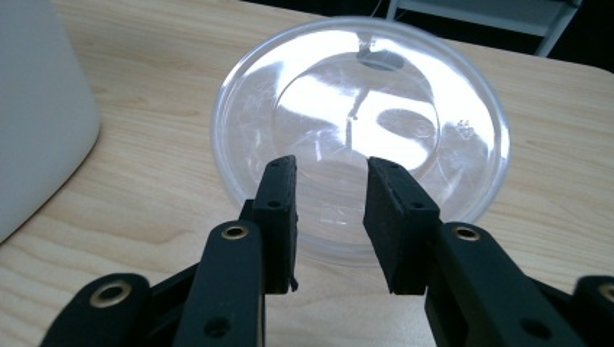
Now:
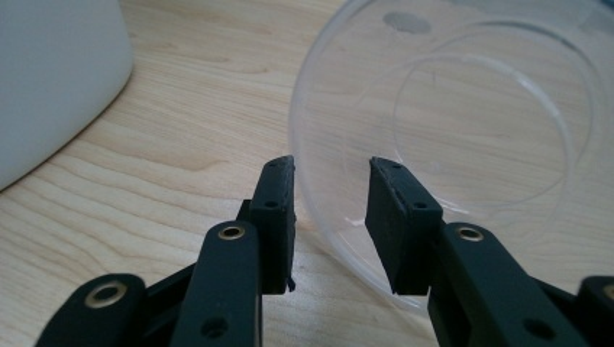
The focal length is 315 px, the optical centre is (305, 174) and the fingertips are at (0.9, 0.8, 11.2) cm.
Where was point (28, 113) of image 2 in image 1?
out of view
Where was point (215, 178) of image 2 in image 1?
[178, 251]
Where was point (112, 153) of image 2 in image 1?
[74, 229]
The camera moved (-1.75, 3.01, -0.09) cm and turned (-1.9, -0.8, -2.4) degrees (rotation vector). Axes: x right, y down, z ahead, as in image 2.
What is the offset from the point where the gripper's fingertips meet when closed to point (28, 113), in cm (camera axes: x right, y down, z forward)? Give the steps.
Same point in image 1: out of view, so can't triangulate
Estimated depth ≈ 14.5 cm
Right of the camera = (x − centre x) × depth ÷ focal length = (28 − 305) × 14.5 ÷ 315 = -12.8 cm
Down from the camera = (y − centre y) × depth ÷ focal length = (113 − 174) × 14.5 ÷ 315 = -2.8 cm
Offset = (right, down, depth) − fingertips = (-12.8, -2.8, 14.5) − (0.9, 0.8, 11.2) = (-13.7, -3.6, 3.3) cm
Between the fingers? no
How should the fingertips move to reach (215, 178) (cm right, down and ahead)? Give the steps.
Same point in image 1: (178, 251)
Lens distortion: small
Without the rotation = (178, 251) rotated by (1.9, 0.8, 2.4) degrees = (181, 234)
Shift in y = 234 − 178 = 56 px
Pixels from centre = 234 − 174 = 60 px
Depth = (focal length × move down − pixels from centre × move ahead) ÷ shift = (315 × 3.01 − 60 × (-0.09)) ÷ 56 = (948.15 − (-5.4)) ÷ 56 = 953.55 ÷ 56 = 17.0 cm
Right of the camera = (x − centre x) × depth ÷ focal length = (215 − 305) × 17.0 ÷ 315 = -4.9 cm
Down from the camera = (y − centre y) × depth ÷ focal length = (178 − 174) × 17.0 ÷ 315 = 0.2 cm
Offset = (right, down, depth) − fingertips = (-4.9, 0.2, 17.0) − (0.9, 0.8, 11.2) = (-5.8, -0.6, 5.8) cm
Between the fingers? no
